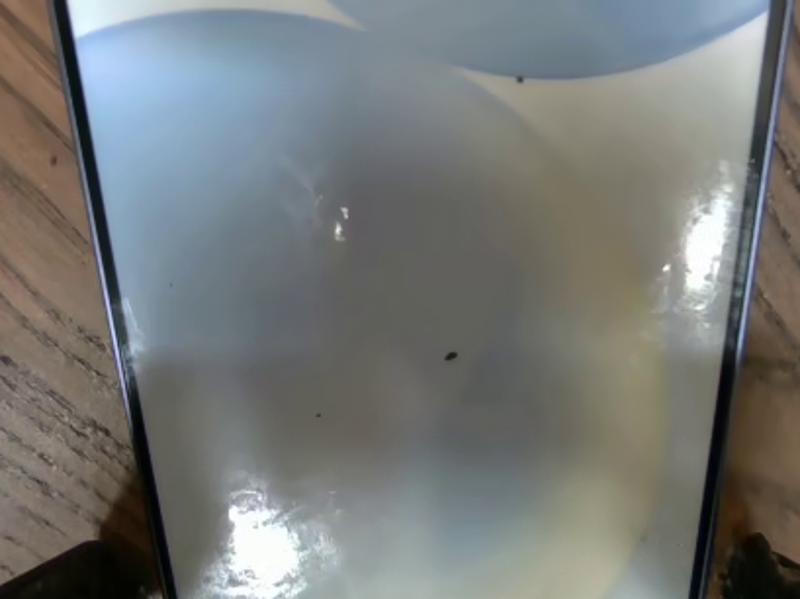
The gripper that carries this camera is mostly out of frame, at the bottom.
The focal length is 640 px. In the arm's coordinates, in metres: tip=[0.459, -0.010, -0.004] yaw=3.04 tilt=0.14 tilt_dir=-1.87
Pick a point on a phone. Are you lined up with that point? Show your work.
Phone: at (425, 192)
Where the gripper would land: (427, 574)
Gap right in the image ≈ -0.001 m
Gap up in the image ≈ 0.056 m
Image right, in the arm's axes = (cos(yaw), sin(yaw)) = (cos(3.04), sin(3.04)) = (-0.995, 0.101)
Image up, in the arm's axes = (-sin(yaw), cos(yaw)) = (-0.101, -0.995)
Move = gap right * image right + gap up * image up = -0.001 * (-0.995, 0.101) + 0.056 * (-0.101, -0.995) = (-0.005, -0.056) m
Goal = tip + move = (0.459, -0.010) + (-0.005, -0.056) = (0.454, -0.066) m
Length of the move = sqrt((-0.005)^2 + (-0.056)^2) = 0.056 m
Lined up (within 0.02 m)? 0.056 >= 0.02, so no
